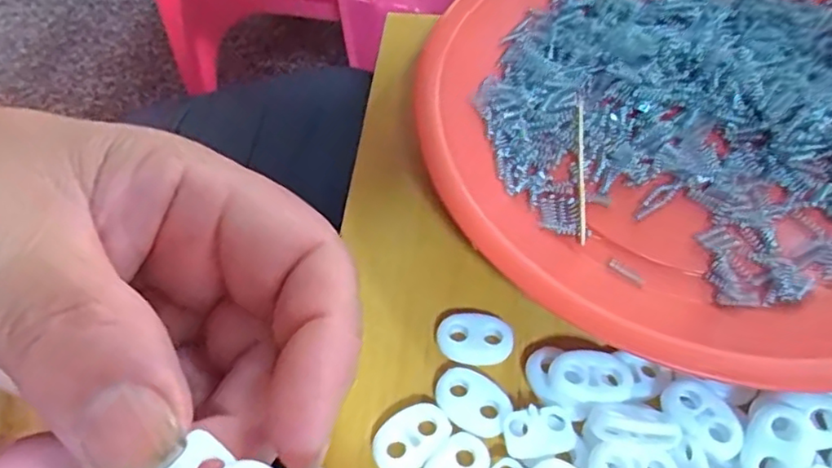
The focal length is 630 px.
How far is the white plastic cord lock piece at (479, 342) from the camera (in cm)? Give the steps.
Endpoints: (435, 339), (514, 339)
True size ≈ 2.3 cm
Apparent size = 514 - 435 = 79 px
Distance from the camera = focal length × true size / apparent size = 630 × 2.3 / 79 = 18.3 cm
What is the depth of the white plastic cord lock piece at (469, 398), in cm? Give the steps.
Endpoints: (436, 383), (505, 418)
True size ≈ 2.1 cm
Apparent size = √((505 - 436)² + (418 - 383)²) = 77 px
Distance from the camera = focal length × true size / apparent size = 630 × 2.1 / 77 = 17.2 cm
